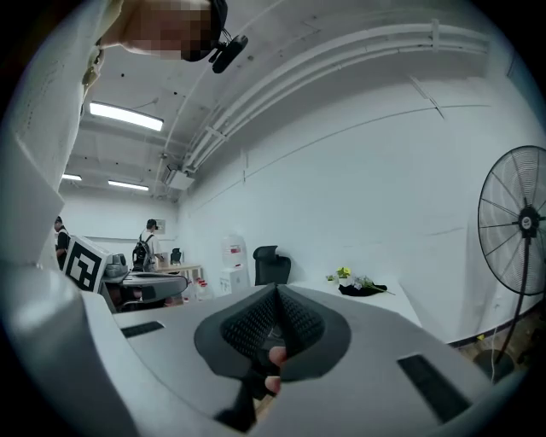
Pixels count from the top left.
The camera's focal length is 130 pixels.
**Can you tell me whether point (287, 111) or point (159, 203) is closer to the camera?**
point (287, 111)

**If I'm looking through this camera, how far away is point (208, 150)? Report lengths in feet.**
6.7ft

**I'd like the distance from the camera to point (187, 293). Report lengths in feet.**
6.5ft

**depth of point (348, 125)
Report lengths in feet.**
3.5ft

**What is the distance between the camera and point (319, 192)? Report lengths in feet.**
4.0ft

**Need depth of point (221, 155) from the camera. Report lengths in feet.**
8.7ft

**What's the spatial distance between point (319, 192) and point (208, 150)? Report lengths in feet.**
6.8ft

